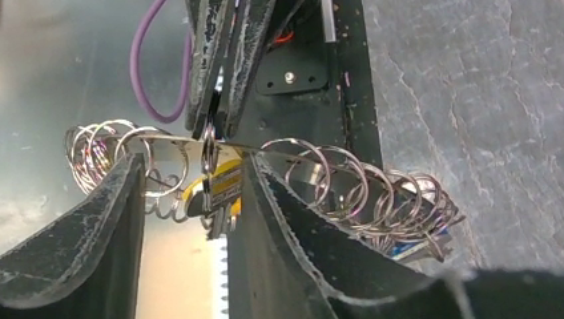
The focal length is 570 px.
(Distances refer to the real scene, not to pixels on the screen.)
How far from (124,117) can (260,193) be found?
19.65 inches

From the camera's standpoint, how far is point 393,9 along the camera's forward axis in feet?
1.859

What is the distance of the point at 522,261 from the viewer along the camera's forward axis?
1.591ft

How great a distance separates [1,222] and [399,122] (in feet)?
1.354

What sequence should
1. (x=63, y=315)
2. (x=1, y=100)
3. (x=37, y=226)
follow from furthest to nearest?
(x=1, y=100), (x=37, y=226), (x=63, y=315)

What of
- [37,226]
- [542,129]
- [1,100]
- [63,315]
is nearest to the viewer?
[63,315]

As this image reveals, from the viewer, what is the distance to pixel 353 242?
9.3 centimetres

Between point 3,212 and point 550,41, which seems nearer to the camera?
point 550,41

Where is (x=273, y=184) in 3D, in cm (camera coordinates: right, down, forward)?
(-0.2, 0.5, 12.1)

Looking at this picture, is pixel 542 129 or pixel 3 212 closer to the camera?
pixel 542 129

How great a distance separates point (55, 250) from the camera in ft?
0.274

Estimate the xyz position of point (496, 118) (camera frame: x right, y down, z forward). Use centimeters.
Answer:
(18.1, -3.6, 51.9)

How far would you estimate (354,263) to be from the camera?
3.28 inches

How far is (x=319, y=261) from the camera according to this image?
0.275 feet

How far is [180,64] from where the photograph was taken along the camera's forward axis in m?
0.592

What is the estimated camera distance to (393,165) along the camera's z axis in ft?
1.720

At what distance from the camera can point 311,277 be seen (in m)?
0.076

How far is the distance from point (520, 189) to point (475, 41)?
0.138 meters

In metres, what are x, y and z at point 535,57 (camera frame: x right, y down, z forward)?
(0.219, -0.090, 0.528)

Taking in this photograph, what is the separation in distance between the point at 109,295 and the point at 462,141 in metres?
0.470

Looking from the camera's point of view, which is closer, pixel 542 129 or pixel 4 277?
pixel 4 277

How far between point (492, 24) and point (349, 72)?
134 mm

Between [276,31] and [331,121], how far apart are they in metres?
0.383
